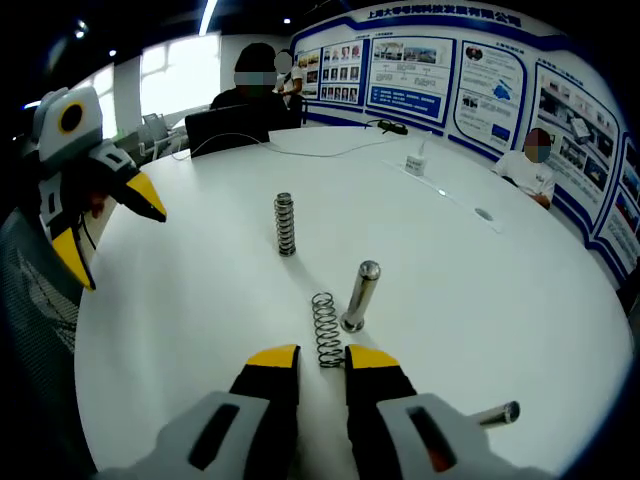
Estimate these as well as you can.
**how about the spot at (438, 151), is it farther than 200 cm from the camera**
no

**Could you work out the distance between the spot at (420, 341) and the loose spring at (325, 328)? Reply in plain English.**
About 7.0 cm apart.

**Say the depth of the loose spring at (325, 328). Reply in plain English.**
The depth is 13.7 cm.

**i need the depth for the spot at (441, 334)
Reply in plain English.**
Around 13.3 cm.

